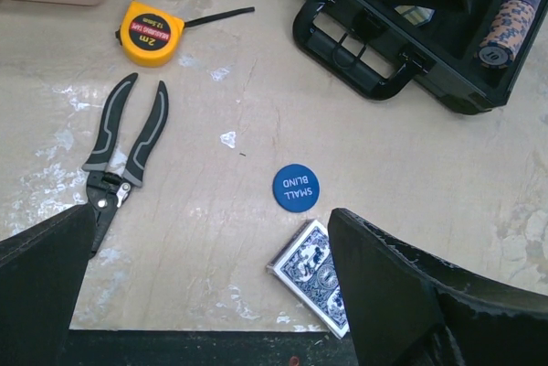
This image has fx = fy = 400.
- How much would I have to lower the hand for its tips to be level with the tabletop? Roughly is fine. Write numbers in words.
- two hundred thirty millimetres
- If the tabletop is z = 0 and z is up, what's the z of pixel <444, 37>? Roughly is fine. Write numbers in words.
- thirty-eight millimetres
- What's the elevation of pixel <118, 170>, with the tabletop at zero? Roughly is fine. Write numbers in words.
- zero millimetres
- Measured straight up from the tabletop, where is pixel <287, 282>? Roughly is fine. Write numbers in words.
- seventeen millimetres
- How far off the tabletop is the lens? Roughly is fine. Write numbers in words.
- three hundred seventy-eight millimetres
